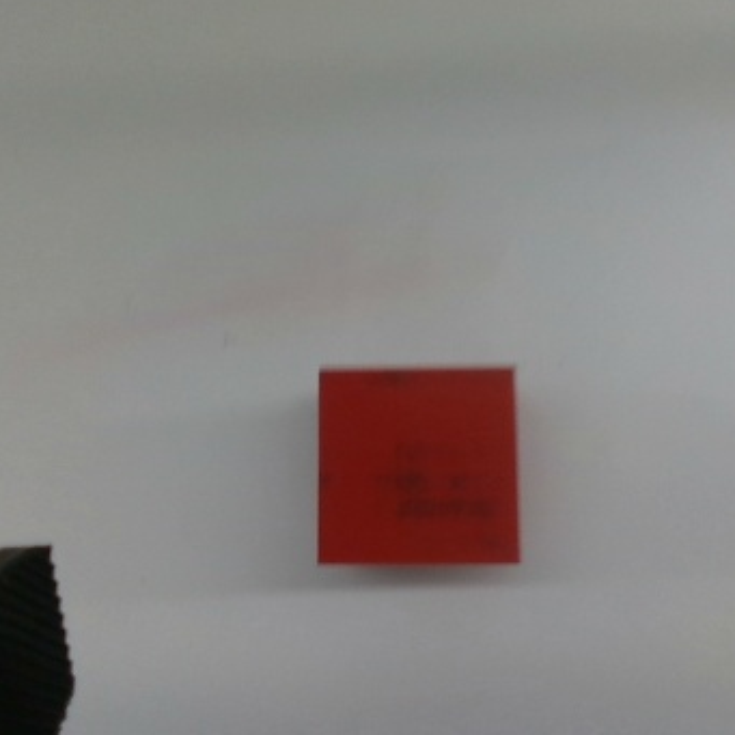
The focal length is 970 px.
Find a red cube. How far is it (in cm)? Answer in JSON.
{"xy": [419, 466], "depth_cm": 25.8}
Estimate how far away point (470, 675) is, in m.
0.287
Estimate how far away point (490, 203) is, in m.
0.300
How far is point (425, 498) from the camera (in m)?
0.258
